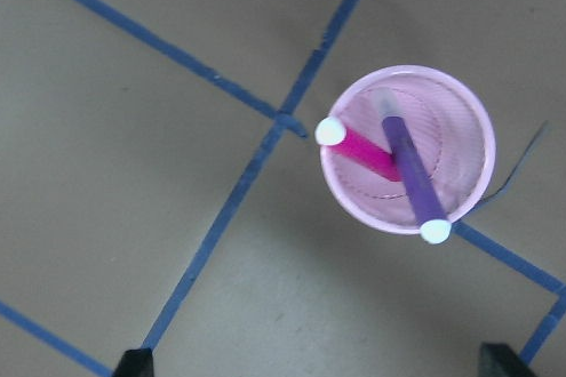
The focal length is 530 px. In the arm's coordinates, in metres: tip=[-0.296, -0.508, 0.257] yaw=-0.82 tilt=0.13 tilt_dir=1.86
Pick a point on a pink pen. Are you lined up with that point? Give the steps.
Pink pen: at (333, 134)
Where the gripper would land: (325, 224)
Gap right in the picture ~ 0.006 m
Gap up in the picture ~ 0.070 m
Picture right, in the arm's axes = (cos(yaw), sin(yaw)) = (cos(-0.82), sin(-0.82)) = (0.682, -0.731)
Picture up, in the arm's axes = (-sin(yaw), cos(yaw)) = (0.731, 0.682)
Move = gap right * picture right + gap up * picture up = 0.006 * (0.682, -0.731) + 0.070 * (0.731, 0.682) = (0.055, 0.043) m
New position = tip + move = (-0.296, -0.508) + (0.055, 0.043) = (-0.241, -0.465) m
Length of the move = sqrt(0.055**2 + 0.043**2) = 0.070 m
Lined up (within 0.02 m)? 0.070 >= 0.02, so no
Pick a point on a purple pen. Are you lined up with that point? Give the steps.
Purple pen: at (435, 227)
Where the gripper would land: (325, 224)
Gap right in the picture ~ 0.064 m
Gap up in the picture ~ 0.016 m
Picture right, in the arm's axes = (cos(yaw), sin(yaw)) = (cos(-0.82), sin(-0.82)) = (0.682, -0.731)
Picture up, in the arm's axes = (-sin(yaw), cos(yaw)) = (0.731, 0.682)
Move = gap right * picture right + gap up * picture up = 0.064 * (0.682, -0.731) + 0.016 * (0.731, 0.682) = (0.055, -0.036) m
New position = tip + move = (-0.296, -0.508) + (0.055, -0.036) = (-0.241, -0.544) m
Length of the move = sqrt(0.055**2 + (-0.036)**2) = 0.066 m
Lined up (within 0.02 m)? 0.066 >= 0.02, so no
